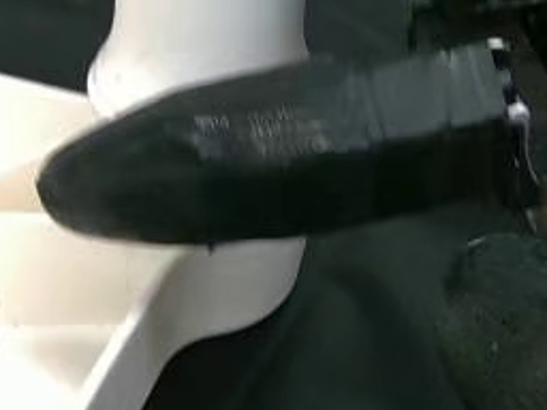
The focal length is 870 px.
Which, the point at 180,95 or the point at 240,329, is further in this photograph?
the point at 240,329

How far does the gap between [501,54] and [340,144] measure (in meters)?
0.029

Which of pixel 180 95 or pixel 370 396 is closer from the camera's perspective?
pixel 180 95

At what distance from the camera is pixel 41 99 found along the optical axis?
189mm

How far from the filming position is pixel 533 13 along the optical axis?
148 mm

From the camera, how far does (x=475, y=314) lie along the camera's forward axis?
3.73 inches

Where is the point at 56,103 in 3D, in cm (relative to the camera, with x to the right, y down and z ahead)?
(-4.8, -2.3, 18.9)

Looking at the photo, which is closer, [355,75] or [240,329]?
[355,75]

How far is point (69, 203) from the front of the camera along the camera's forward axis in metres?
0.142

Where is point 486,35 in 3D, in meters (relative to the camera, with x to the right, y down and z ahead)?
(0.033, -0.027, 0.145)

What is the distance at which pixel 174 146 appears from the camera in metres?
0.126

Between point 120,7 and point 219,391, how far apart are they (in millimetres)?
90

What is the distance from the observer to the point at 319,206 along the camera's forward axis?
12.9 cm

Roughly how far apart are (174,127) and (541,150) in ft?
0.170

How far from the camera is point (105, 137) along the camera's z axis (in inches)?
5.33

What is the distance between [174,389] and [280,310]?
0.118 ft

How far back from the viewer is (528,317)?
3.34 inches

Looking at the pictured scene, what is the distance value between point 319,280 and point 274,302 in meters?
0.024

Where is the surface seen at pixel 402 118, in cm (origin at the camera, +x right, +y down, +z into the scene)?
(1.8, -1.2, 12.6)

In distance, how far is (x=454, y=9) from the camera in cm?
15.2

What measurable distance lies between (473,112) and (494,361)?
1.90 inches
